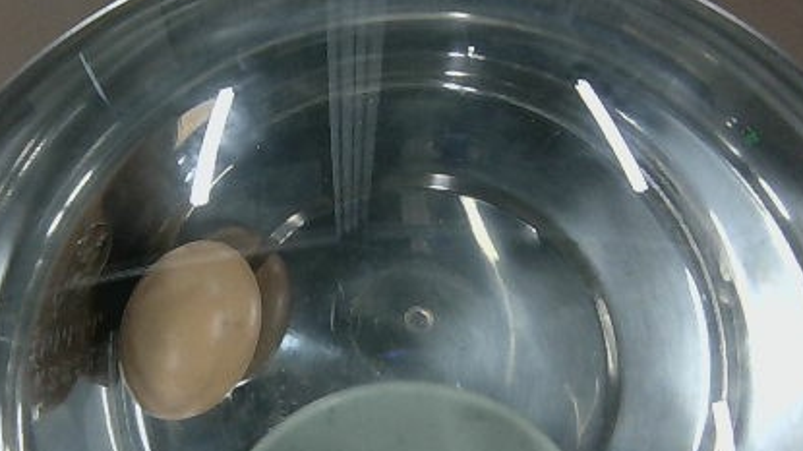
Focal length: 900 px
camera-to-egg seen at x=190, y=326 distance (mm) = 271
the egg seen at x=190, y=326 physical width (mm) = 42
